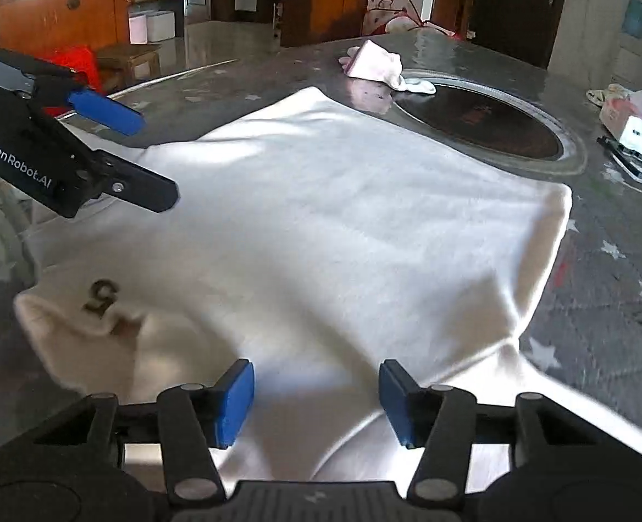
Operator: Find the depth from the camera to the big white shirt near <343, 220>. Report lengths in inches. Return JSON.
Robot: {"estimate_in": 9.9}
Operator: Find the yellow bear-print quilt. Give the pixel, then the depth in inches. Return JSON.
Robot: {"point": null, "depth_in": null}
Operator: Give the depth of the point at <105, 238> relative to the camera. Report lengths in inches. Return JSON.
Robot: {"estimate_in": 8.7}
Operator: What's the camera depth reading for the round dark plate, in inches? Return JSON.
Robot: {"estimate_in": 17.7}
